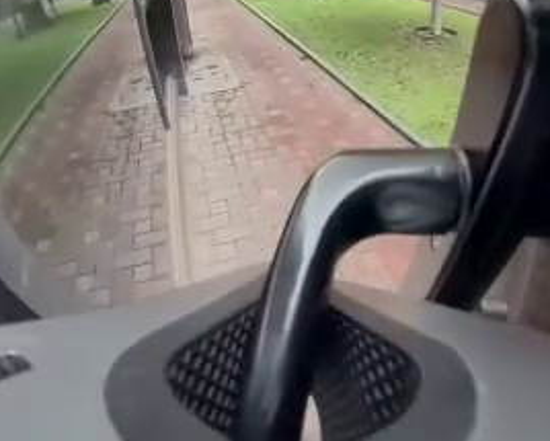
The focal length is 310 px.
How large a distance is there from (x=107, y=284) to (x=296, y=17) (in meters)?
4.536

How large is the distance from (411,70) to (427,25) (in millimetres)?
1807

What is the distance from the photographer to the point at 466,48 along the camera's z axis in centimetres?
283.6

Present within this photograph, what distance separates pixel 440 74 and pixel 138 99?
2774 millimetres

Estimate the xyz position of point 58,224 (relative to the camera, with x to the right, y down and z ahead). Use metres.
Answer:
(-1.129, 0.088, 1.505)

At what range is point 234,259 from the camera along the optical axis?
143.6 cm

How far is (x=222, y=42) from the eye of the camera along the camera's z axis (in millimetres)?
3516

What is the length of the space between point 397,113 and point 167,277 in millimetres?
1847

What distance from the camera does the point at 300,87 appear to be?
8.206 ft

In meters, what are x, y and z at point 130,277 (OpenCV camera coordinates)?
(-0.616, 0.271, 1.335)

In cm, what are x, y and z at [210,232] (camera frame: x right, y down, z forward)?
(-31.2, 6.6, 153.6)

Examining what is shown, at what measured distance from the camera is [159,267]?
136.9cm

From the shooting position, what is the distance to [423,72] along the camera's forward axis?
97.44 inches

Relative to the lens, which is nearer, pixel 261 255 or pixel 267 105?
pixel 261 255

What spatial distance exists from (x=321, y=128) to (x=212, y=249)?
114.5 centimetres

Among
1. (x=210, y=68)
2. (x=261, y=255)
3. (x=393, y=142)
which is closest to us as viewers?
(x=261, y=255)

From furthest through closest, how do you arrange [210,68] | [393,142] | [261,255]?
[210,68] → [393,142] → [261,255]

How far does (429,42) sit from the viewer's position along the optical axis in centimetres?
301.9

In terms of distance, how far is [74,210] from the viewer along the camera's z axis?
1574mm

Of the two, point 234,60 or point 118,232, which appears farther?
point 234,60

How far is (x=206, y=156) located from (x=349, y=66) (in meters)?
1.779

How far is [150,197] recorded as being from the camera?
162.6cm

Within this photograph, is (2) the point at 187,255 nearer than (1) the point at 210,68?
Yes
